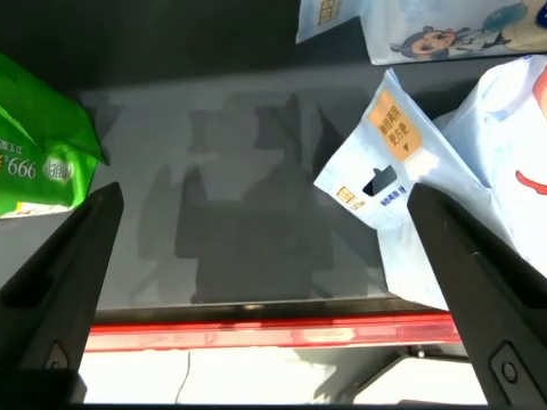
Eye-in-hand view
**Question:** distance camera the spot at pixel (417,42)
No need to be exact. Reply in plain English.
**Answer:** The camera is separated from the spot at pixel (417,42) by 20 cm.

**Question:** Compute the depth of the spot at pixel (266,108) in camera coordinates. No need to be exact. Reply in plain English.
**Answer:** Measured from the camera, the spot at pixel (266,108) is 22 cm away.

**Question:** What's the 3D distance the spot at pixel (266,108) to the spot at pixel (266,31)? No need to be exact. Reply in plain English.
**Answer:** The distance separating the spot at pixel (266,108) and the spot at pixel (266,31) is roughly 5 cm.

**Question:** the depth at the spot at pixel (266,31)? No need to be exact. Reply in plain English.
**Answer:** Relative to the camera, the spot at pixel (266,31) sits at a depth of 23 cm.

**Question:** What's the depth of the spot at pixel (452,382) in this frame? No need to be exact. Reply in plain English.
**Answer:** From where the picture was taken, the spot at pixel (452,382) is about 86 cm away.

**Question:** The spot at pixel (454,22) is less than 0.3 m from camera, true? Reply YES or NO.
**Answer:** YES

